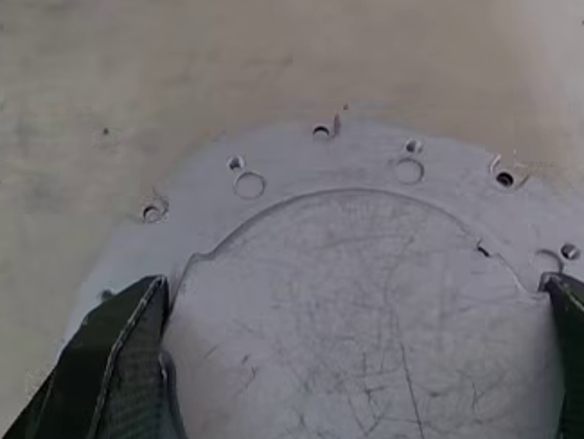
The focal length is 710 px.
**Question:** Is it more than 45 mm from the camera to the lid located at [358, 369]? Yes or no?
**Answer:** yes

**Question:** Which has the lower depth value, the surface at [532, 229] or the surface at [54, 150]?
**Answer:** the surface at [532, 229]

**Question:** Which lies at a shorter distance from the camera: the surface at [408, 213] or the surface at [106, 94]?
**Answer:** the surface at [408, 213]

